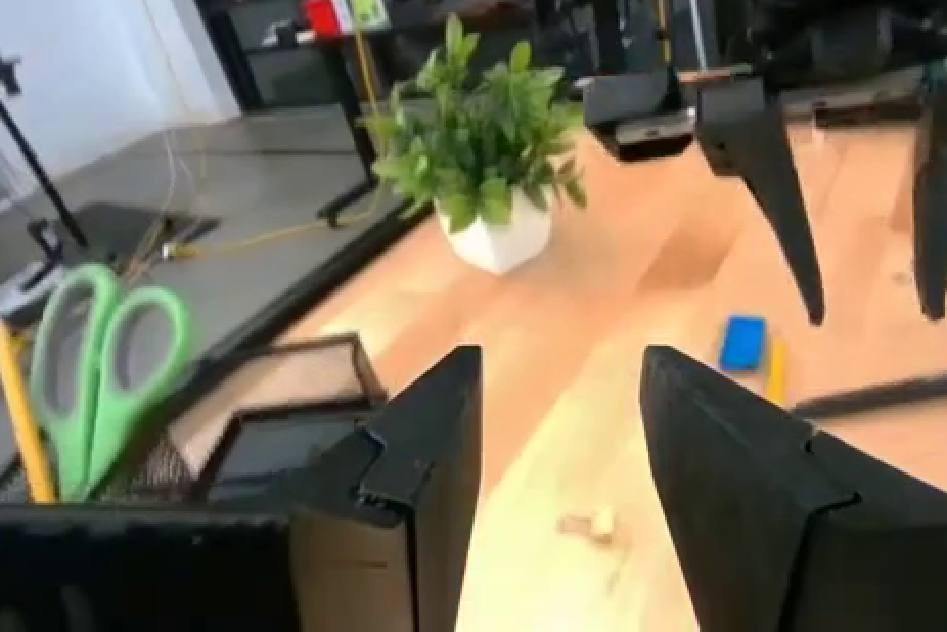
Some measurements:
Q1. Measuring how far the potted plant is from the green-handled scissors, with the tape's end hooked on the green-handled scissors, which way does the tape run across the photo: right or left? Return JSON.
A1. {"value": "right"}

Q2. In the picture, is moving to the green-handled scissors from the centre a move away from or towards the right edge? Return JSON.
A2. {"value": "away from"}

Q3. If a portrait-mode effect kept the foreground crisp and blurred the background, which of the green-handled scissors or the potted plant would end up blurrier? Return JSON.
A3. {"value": "the potted plant"}

